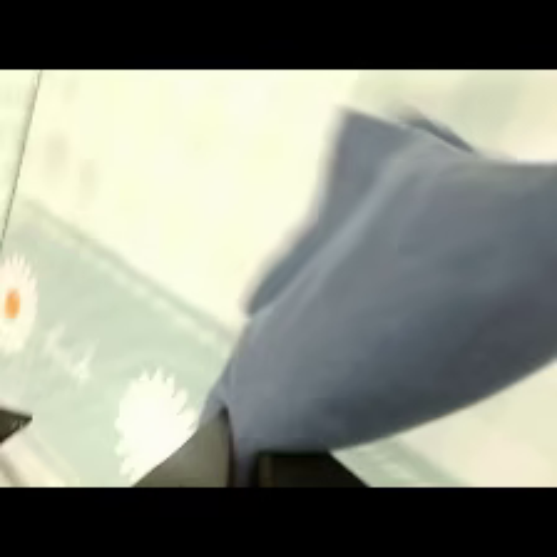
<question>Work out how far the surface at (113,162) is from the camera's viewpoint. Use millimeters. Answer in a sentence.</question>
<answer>In this image, the depth of the surface at (113,162) is roughly 603 mm.</answer>
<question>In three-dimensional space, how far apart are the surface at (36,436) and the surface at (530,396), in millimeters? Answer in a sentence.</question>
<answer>The vector from the surface at (36,436) to the surface at (530,396) has a length of 573 mm.</answer>
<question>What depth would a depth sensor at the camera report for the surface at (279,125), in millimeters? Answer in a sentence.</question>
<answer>The distance from the camera to the surface at (279,125) is 454 mm.</answer>
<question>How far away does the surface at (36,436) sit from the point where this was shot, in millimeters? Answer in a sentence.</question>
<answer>The surface at (36,436) is at a depth of 706 mm.</answer>
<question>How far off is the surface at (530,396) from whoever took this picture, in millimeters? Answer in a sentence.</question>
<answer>From where the picture was taken, the surface at (530,396) is about 336 mm away.</answer>
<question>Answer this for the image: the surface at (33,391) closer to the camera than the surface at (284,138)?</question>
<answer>no</answer>
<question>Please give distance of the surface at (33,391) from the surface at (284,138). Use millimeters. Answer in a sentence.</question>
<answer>The vector from the surface at (33,391) to the surface at (284,138) has a length of 457 mm.</answer>
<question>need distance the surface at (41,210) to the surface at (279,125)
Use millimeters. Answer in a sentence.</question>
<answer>The direct distance between the surface at (41,210) and the surface at (279,125) works out to 370 mm.</answer>
